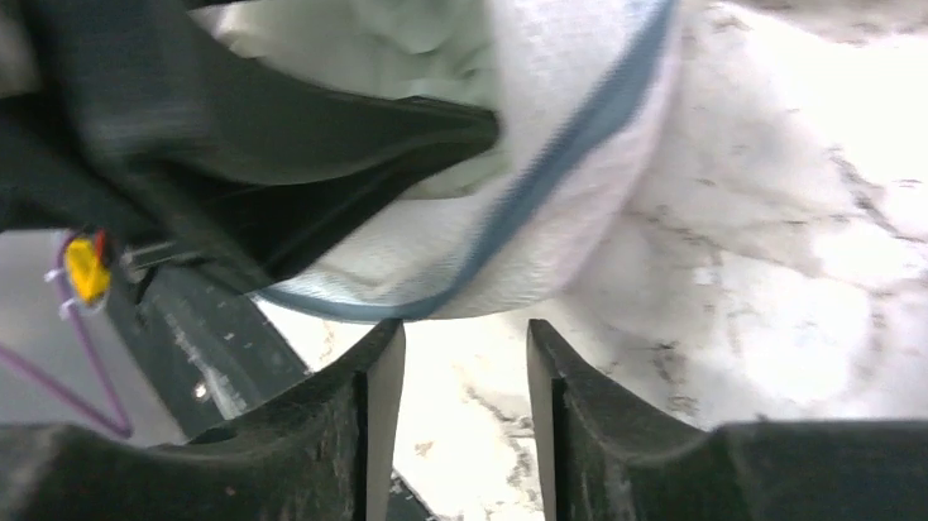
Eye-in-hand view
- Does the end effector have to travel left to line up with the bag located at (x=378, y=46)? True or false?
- true
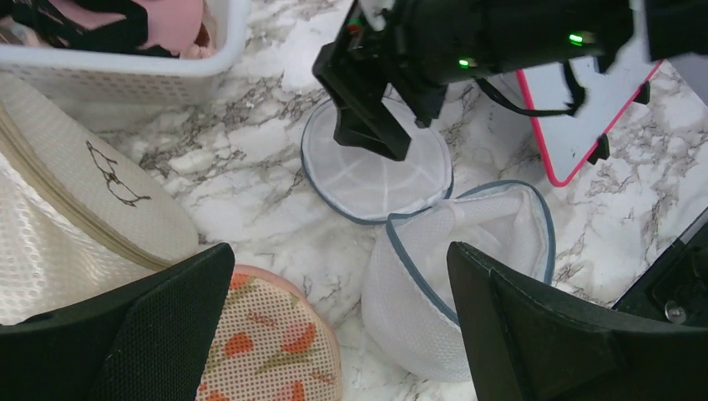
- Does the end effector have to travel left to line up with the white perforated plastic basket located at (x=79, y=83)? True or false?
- true
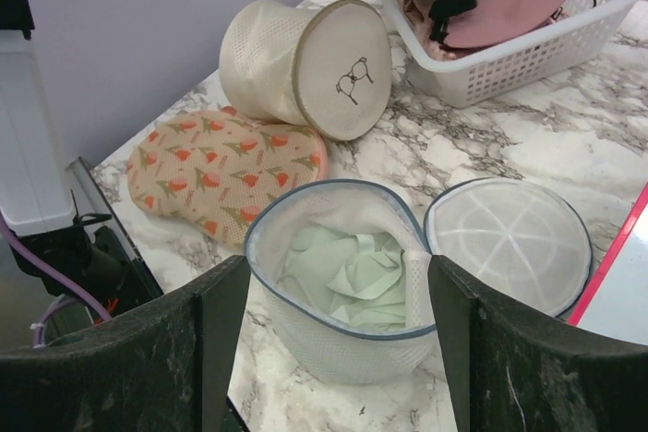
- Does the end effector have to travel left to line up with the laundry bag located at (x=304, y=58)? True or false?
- true
